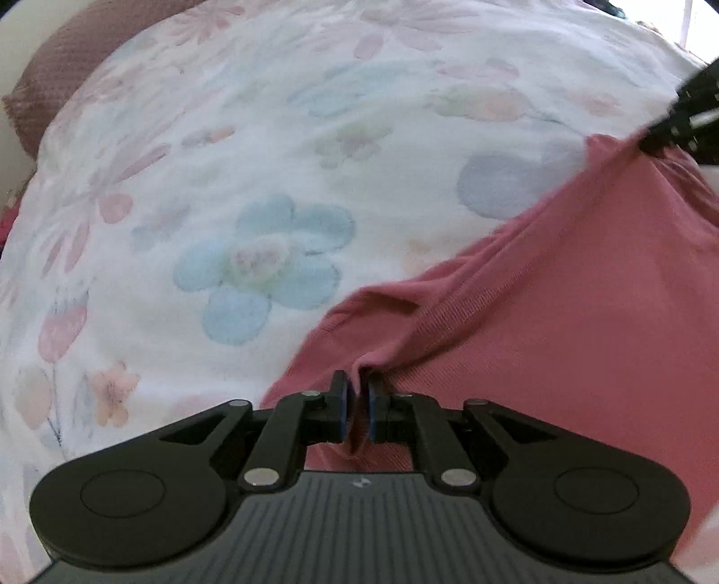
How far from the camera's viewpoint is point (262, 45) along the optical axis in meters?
0.57

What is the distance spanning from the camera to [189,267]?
0.909 ft

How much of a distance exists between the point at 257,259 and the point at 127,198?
29.7 cm

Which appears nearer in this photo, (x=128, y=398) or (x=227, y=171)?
(x=128, y=398)

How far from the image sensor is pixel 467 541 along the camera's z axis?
0.04m

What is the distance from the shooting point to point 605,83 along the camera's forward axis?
28.5 centimetres

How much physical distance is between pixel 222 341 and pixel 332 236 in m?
0.12

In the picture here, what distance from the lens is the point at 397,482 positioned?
6.1cm

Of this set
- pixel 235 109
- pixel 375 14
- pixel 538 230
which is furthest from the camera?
pixel 375 14

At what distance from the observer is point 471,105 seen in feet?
0.98

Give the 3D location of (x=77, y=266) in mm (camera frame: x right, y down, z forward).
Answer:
(-389, -44, 338)

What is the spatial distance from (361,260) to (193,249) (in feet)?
0.54

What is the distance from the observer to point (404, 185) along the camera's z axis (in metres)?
0.27

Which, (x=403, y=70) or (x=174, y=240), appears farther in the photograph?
(x=403, y=70)

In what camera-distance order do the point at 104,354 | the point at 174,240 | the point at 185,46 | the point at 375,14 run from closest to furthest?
the point at 104,354, the point at 174,240, the point at 375,14, the point at 185,46

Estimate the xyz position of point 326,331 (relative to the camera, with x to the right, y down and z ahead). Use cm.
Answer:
(-1.9, 1.9, 19.1)

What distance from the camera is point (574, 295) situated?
18.1 cm

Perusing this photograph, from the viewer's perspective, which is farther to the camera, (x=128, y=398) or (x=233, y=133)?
(x=233, y=133)

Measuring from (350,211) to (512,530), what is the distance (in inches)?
9.95

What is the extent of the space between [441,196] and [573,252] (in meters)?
0.11

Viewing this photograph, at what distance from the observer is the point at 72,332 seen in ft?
0.91

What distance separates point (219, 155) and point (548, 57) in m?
0.48

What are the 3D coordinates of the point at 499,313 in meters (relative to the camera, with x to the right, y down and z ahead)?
(0.084, 0.009, 0.189)
